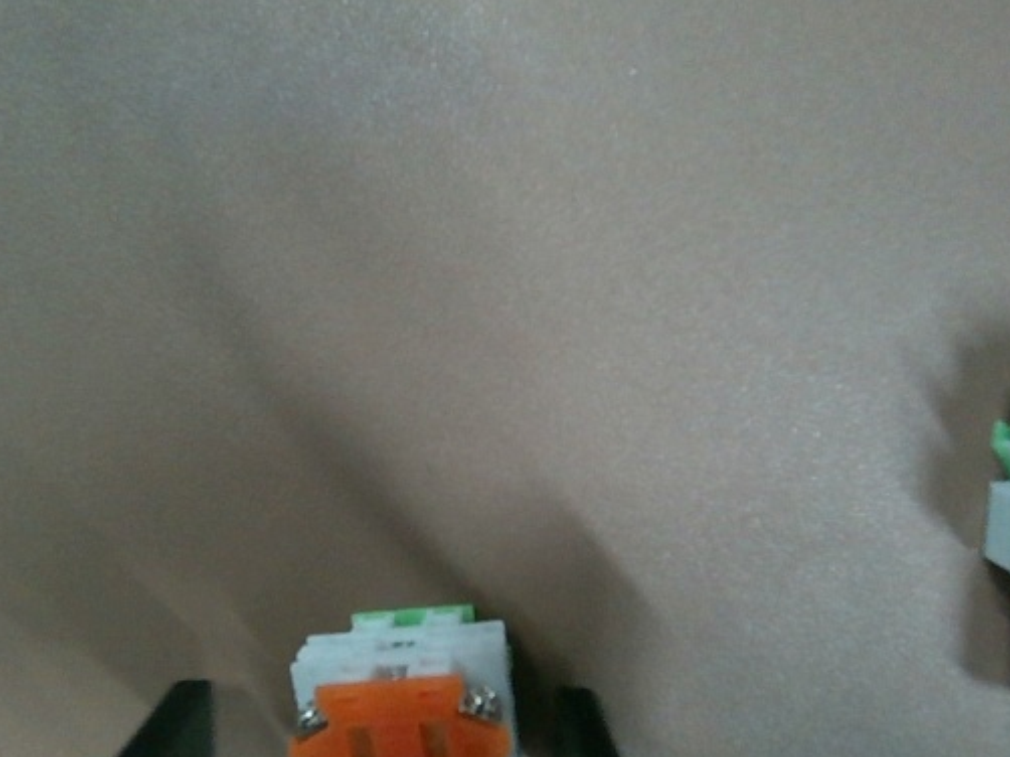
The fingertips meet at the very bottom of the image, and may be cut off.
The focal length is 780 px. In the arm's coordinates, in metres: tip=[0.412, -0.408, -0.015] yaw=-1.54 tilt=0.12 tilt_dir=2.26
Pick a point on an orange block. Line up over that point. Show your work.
Orange block: pixel (397, 737)
Where the gripper would land: (383, 750)
Gap right in the picture ~ 0.009 m
Gap up in the picture ~ 0.024 m
Picture right, in the arm's axes = (cos(yaw), sin(yaw)) = (cos(-1.54), sin(-1.54)) = (0.031, -1.000)
Picture up, in the arm's axes = (-sin(yaw), cos(yaw)) = (1.000, 0.031)
Move = gap right * picture right + gap up * picture up = 0.009 * (0.031, -1.000) + 0.024 * (1.000, 0.031) = (0.024, -0.008) m
Target = tip + move = (0.412, -0.408) + (0.024, -0.008) = (0.436, -0.416) m
Distance to move = sqrt(0.024**2 + (-0.008)**2) = 0.025 m
Lined up to begin with (within 0.02 m)? 0.025 >= 0.02, so no
